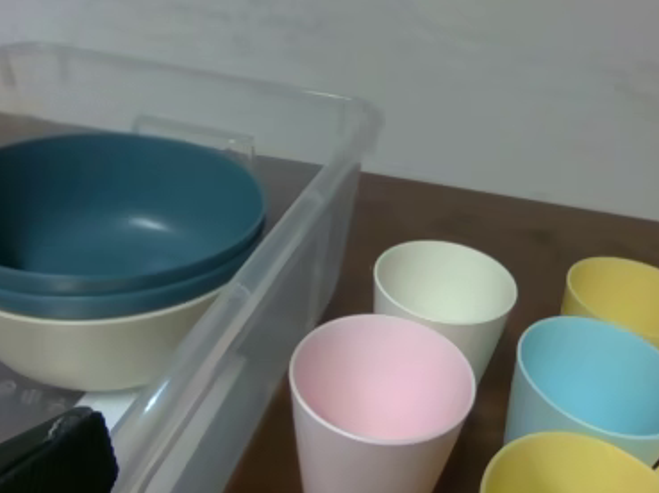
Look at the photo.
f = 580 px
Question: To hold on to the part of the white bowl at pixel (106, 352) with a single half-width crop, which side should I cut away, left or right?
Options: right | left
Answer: right

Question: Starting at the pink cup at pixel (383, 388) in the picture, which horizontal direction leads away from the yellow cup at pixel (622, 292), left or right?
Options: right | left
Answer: left

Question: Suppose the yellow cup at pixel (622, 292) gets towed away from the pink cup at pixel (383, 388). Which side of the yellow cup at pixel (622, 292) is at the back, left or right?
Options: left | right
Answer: left

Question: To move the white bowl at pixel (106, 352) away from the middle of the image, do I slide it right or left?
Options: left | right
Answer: left

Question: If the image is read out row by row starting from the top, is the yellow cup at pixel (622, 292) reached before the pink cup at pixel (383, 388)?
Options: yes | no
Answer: yes

